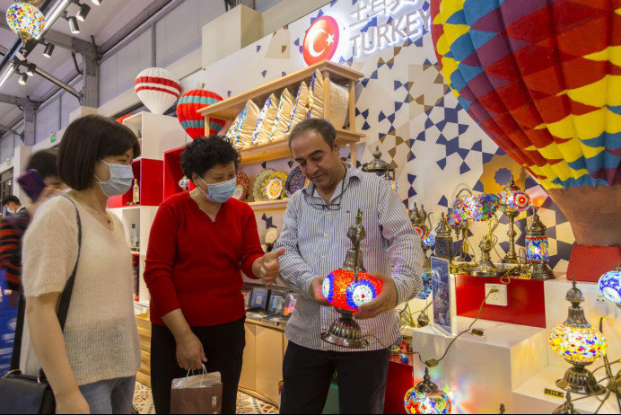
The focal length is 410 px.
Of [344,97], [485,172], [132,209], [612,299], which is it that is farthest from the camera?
[132,209]

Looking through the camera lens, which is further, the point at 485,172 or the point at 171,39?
the point at 171,39

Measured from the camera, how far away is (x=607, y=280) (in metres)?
1.42

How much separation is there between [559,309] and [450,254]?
0.54m

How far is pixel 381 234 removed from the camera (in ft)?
4.62

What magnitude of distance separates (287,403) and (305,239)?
562 mm

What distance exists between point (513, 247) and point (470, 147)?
0.63 meters

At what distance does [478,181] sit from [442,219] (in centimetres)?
38

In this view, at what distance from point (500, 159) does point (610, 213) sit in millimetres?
736

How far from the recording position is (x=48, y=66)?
331 inches

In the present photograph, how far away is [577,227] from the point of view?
5.63ft

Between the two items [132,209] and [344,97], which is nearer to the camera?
[344,97]

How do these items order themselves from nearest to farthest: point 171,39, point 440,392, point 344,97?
1. point 440,392
2. point 344,97
3. point 171,39

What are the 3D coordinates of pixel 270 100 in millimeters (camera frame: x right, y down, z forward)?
(-315, -846, 3199)

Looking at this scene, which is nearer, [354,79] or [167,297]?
[167,297]

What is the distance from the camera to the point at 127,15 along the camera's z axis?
6.49m

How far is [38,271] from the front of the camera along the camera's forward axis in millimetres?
879

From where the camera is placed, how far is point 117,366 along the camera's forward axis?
1.00m

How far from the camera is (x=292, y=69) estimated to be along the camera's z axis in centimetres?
345

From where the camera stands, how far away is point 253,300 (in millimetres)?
3406

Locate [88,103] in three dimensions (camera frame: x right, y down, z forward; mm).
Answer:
(-4165, -1944, 7605)

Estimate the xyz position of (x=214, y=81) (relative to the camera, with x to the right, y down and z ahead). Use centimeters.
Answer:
(-102, -134, 432)

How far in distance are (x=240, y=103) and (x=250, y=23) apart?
1.09 metres
